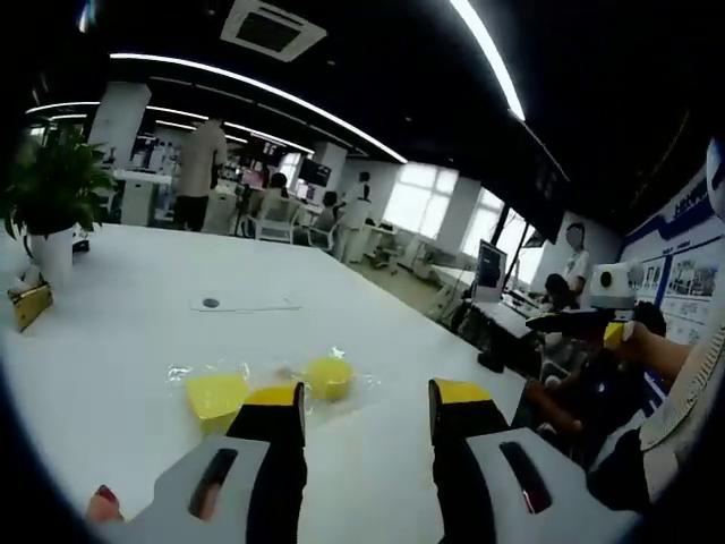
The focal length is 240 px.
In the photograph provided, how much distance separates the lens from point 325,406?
1.095ft

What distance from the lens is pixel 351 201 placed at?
3.60 m

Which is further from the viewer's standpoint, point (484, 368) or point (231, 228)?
point (231, 228)

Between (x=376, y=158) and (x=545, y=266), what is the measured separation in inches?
204.36

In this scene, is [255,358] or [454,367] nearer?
[255,358]

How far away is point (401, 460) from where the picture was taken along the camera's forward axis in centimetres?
26.6

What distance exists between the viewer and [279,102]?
13.410 ft

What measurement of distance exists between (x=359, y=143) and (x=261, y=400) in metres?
6.86

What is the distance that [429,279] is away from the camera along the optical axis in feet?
17.00

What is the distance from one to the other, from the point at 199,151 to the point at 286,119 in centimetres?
480.4

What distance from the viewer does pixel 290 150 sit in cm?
611.6

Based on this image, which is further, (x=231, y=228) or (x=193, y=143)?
(x=231, y=228)

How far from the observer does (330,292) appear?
791mm

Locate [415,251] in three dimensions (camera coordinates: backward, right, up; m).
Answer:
(-5.307, 1.079, 0.480)

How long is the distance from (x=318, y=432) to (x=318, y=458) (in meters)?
0.05

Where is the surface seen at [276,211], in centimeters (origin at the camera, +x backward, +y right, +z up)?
(-261.1, -105.5, 71.4)

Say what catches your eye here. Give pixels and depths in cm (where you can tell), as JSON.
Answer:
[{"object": "ceiling air vent", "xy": [270, 25]}, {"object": "potted plant", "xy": [52, 194]}, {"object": "large white table", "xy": [136, 340]}, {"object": "round block", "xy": [327, 375], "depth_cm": 35.5}, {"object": "square block", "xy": [215, 397], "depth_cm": 22.2}]

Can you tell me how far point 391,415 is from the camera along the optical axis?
358 millimetres
